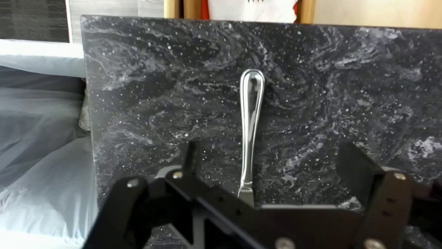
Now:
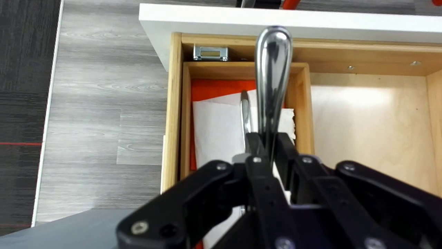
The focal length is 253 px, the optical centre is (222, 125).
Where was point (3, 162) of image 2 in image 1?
[34, 13]
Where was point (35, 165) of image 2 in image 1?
[63, 17]
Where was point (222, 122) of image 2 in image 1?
out of view
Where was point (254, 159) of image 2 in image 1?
on the gripper
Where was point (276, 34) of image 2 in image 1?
moved
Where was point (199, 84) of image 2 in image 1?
out of view
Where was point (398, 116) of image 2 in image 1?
out of view
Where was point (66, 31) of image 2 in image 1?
out of view
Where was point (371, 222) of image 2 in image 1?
on the gripper
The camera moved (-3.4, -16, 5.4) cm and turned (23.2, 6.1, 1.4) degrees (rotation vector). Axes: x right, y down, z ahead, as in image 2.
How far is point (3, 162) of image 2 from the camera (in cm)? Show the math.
Same point in image 1: (34, 13)
Lens distortion: small
Corrected for the turn = (34, 13) rotated by (-23.2, -6.1, -1.4) degrees = (7, 122)
Disparity in y = 122 − 162 = -40 px
Pixels from centre = 122 − 125 = -3 px
Depth = (focal length × move down − pixels from centre × move ahead) ÷ disparity = (253 × (-16) − (-3) × 5.4) ÷ (-40) = (-4048 − (-16.2)) ÷ (-40) = -4031.8 ÷ (-40) = 100.8 cm
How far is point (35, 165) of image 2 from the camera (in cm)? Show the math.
Same point in image 1: (63, 17)
Lens distortion: small
Corrected for the turn = (63, 17) rotated by (-23.2, -6.1, -1.4) degrees = (37, 126)
Disparity in y = 126 − 165 = -39 px
Pixels from centre = 126 − 125 = 1 px
Depth = (focal length × move down − pixels from centre × move ahead) ÷ disparity = (253 × (-16) − 1 × 5.4) ÷ (-39) = (-4048 − 5.4) ÷ (-39) = -4053.4 ÷ (-39) = 103.9 cm
